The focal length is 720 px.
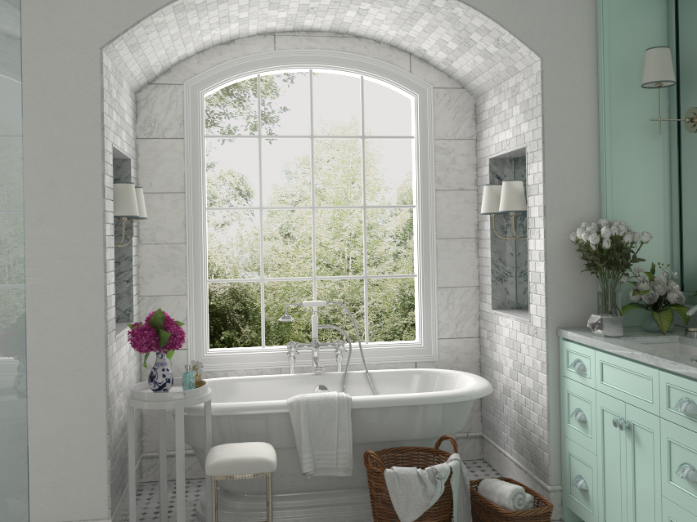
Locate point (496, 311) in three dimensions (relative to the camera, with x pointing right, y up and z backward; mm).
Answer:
(1044, -356, -5105)

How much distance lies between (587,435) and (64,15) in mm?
3627

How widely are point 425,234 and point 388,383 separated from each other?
1.14 meters

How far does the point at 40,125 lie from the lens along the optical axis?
385 cm

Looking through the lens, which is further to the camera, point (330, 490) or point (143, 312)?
point (143, 312)

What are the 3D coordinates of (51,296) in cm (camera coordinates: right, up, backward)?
(-158, -19, -389)

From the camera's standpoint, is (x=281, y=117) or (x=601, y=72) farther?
(x=281, y=117)

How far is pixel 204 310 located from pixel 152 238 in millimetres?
624

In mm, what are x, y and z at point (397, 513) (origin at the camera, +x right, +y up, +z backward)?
(249, -1290, -3752)

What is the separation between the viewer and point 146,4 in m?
3.91

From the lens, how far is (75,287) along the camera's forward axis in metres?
3.90

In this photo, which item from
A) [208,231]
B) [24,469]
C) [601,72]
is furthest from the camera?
[208,231]

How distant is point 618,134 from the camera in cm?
426

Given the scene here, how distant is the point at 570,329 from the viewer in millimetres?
4233

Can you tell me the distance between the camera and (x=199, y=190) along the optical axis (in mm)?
5164

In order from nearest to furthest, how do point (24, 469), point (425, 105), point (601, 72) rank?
1. point (24, 469)
2. point (601, 72)
3. point (425, 105)

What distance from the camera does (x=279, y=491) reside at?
14.4ft

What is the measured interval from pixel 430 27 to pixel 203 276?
233 centimetres

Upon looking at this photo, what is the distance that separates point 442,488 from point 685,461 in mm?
1176

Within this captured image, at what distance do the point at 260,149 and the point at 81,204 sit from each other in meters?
1.65

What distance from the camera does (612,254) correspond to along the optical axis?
3971 mm

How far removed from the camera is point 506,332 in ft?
16.2

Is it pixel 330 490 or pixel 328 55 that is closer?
pixel 330 490
